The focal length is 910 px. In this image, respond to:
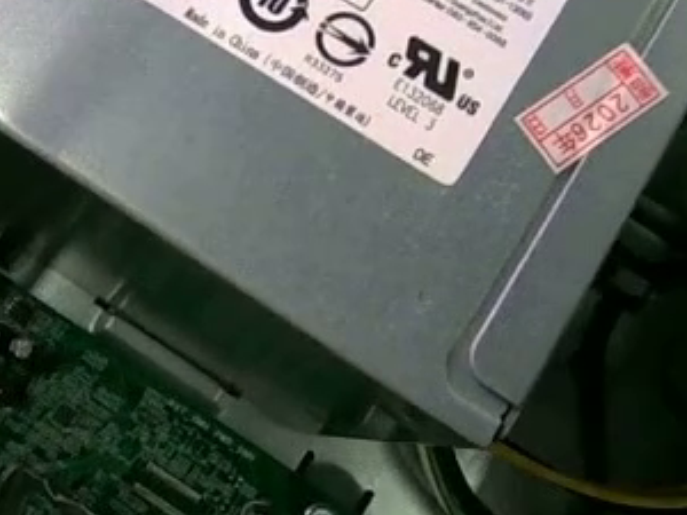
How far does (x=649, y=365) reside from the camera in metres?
0.252

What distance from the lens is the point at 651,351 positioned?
0.828 feet

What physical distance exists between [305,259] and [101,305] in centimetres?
15.2

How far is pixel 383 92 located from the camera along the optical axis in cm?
9.1

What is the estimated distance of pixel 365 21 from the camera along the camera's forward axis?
0.301ft

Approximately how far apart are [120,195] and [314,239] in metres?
0.019

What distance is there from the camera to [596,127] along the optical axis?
0.307 feet

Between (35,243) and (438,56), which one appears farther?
(35,243)

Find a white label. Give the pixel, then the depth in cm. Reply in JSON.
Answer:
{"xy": [262, 17], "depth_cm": 9.0}

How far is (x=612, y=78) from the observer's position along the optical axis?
0.095 metres

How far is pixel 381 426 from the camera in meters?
0.120

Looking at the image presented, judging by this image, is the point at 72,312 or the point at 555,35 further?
the point at 72,312

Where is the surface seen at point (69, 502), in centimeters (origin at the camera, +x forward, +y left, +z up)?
(21.1, 6.5, -5.9)

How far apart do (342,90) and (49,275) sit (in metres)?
0.158

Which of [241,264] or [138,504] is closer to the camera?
[241,264]

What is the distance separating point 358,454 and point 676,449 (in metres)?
0.084

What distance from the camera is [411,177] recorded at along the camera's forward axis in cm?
9.0

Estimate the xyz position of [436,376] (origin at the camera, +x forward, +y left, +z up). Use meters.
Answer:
(0.086, -0.008, -0.011)
